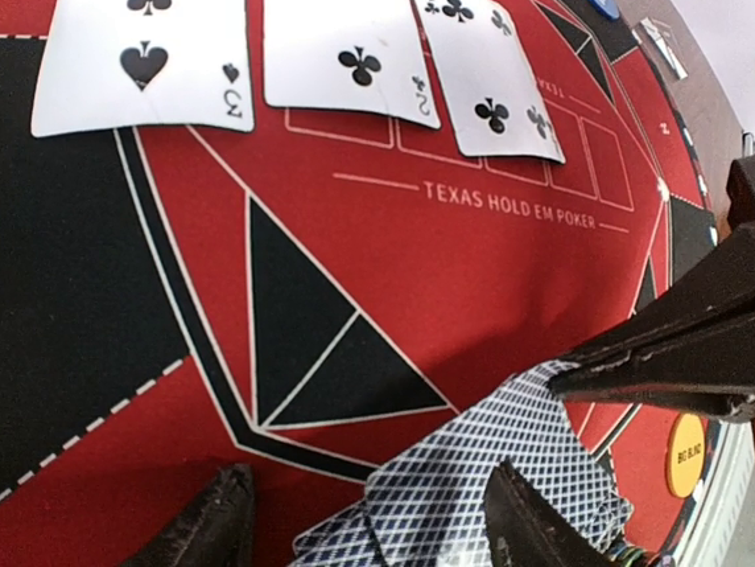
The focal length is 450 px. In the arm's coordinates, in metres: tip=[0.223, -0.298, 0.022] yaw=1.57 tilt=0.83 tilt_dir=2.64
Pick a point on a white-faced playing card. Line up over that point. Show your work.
White-faced playing card: pixel (342, 37)
Where the gripper would land: (363, 488)
Error right in the picture ≈ -0.006 m
Error up in the picture ≈ 0.131 m
Picture right, in the arm's axes = (cos(yaw), sin(yaw)) = (cos(1.57), sin(1.57)) = (0.001, 1.000)
Picture up, in the arm's axes = (-sin(yaw), cos(yaw)) = (-1.000, 0.001)
Move = error right * picture right + error up * picture up = -0.006 * (0.001, 1.000) + 0.131 * (-1.000, 0.001) = (-0.131, -0.006) m
Goal = tip + move = (0.223, -0.298) + (-0.131, -0.006) = (0.092, -0.304) m
Length of the move = sqrt((-0.131)^2 + (-0.006)^2) = 0.131 m
Lined up to begin with (within 0.02 m)? 0.131 >= 0.02, so no
